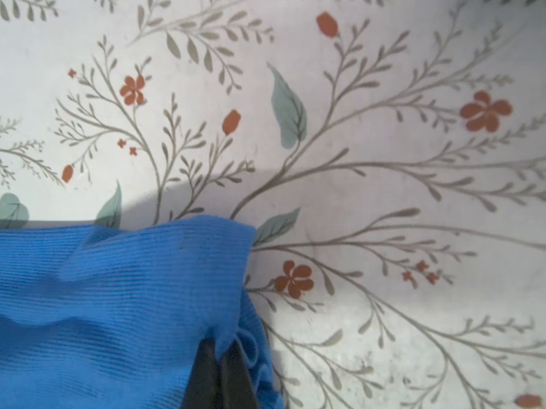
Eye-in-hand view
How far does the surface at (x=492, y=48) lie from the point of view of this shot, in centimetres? about 11.4 cm
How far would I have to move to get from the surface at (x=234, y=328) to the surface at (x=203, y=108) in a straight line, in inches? about 3.3 in
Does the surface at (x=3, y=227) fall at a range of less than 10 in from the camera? yes
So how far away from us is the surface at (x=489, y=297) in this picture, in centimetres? about 12.4 cm
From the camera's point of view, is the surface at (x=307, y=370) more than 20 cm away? no
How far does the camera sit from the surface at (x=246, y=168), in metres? about 0.120 m
